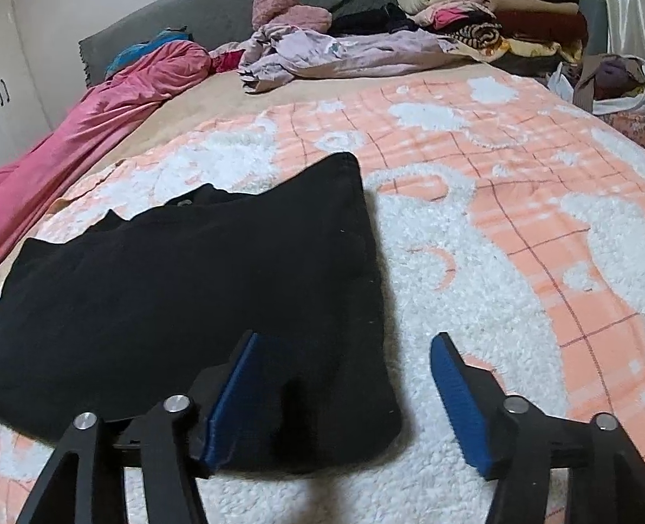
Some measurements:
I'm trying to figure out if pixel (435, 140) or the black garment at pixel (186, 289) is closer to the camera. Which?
The black garment at pixel (186, 289).
